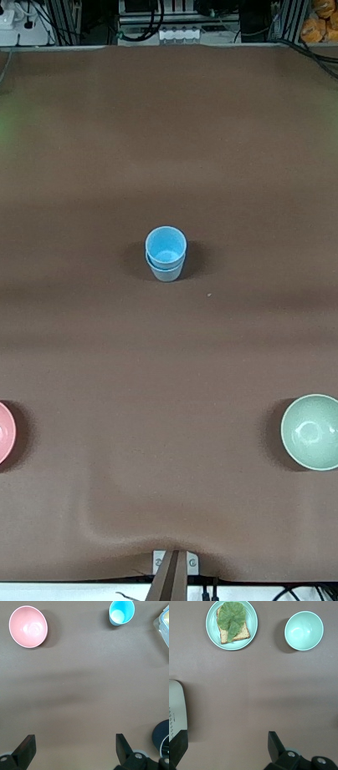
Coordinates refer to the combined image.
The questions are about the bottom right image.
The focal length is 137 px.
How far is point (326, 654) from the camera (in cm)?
54.1
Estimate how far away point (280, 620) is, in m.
0.532
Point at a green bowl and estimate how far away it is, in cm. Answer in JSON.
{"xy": [304, 630], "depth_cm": 52.1}
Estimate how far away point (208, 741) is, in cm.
61.8
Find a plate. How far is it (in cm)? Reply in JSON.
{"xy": [251, 624], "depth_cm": 52.9}
